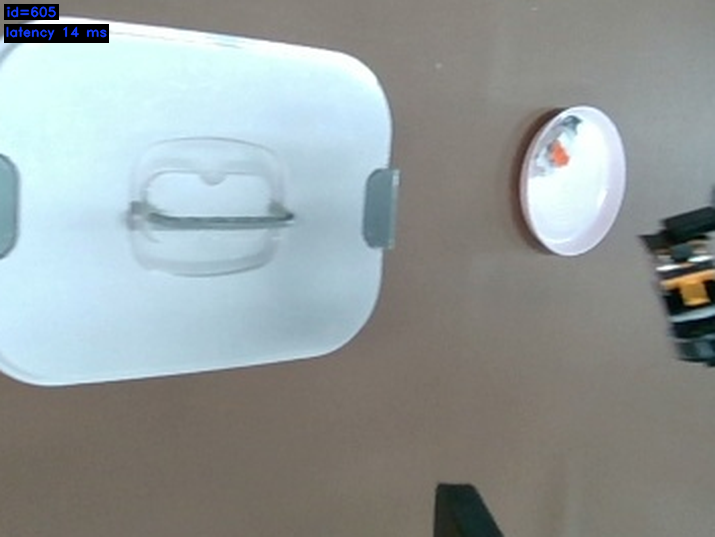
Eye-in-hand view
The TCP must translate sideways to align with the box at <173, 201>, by 4.4 cm left.
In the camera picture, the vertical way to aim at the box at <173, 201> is up.
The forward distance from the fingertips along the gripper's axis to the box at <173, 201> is 38.1 cm.
